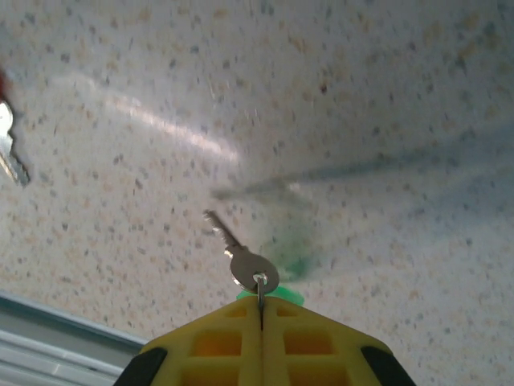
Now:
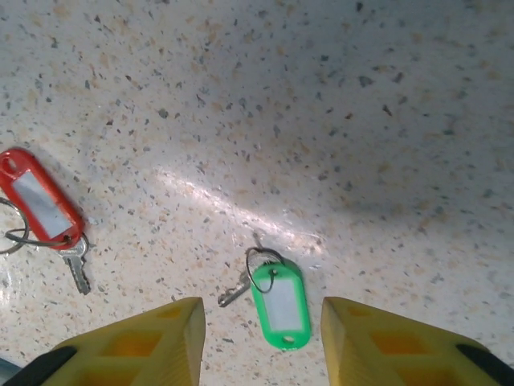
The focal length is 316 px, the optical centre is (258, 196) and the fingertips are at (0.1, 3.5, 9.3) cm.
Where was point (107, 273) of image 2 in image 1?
[47, 154]
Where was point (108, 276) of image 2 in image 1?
[49, 158]
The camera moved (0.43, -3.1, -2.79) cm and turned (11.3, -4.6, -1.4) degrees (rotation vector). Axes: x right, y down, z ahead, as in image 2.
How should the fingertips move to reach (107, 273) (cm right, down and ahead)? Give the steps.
Match in image 1: (47, 154)
Lens distortion: small
Without the rotation = (47, 154) rotated by (-11.3, 4.6, 1.4) degrees = (84, 213)
Shift in y = 213 − 273 = -60 px
Pixels from centre = 213 − 196 = 17 px
Depth = (focal length × move down − pixels from centre × move ahead) / shift = (316 × (-3.1) − 17 × (-2.79)) / (-60) = (-979.6 − (-47.43)) / (-60) = -932.17 / (-60) = 15.5 cm
Right of the camera = (x − centre x) × depth / focal length = (107 − 258) × 15.5 / 316 = -7.4 cm
Down from the camera = (y − centre y) × depth / focal length = (273 − 196) × 15.5 / 316 = 3.8 cm
Offset = (right, down, depth) − fingertips = (-7.4, 3.8, 15.5) − (0.1, 3.5, 9.3) = (-7.5, 0.3, 6.2) cm
Is that point where the fingertips would close? no
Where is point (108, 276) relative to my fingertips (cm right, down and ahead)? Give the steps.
Match in image 1: (49, 158)
Lens distortion: small
Without the rotation = (49, 158) rotated by (-11.3, 4.6, 1.4) degrees = (85, 216)
Shift in y = 216 − 276 = -60 px
Pixels from centre = 216 − 196 = 20 px
Depth = (focal length × move down − pixels from centre × move ahead) / shift = (316 × (-3.1) − 20 × (-2.79)) / (-60) = (-979.6 − (-55.8)) / (-60) = -923.8 / (-60) = 15.4 cm
Right of the camera = (x − centre x) × depth / focal length = (108 − 258) × 15.4 / 316 = -7.3 cm
Down from the camera = (y − centre y) × depth / focal length = (276 − 196) × 15.4 / 316 = 3.9 cm
Offset = (right, down, depth) − fingertips = (-7.3, 3.9, 15.4) − (0.1, 3.5, 9.3) = (-7.4, 0.4, 6.1) cm
Is that point where the fingertips would close? no
